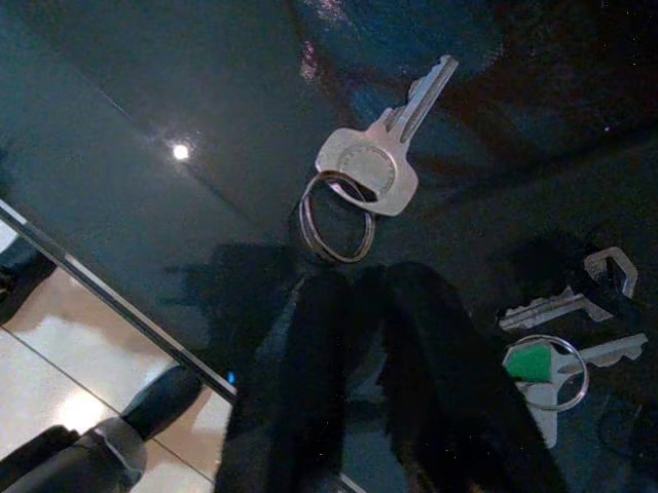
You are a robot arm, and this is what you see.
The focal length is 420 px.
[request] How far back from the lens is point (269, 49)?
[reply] roughly 111 millimetres
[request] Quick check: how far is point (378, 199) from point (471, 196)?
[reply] roughly 30 millimetres
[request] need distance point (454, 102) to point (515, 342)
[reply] roughly 69 millimetres
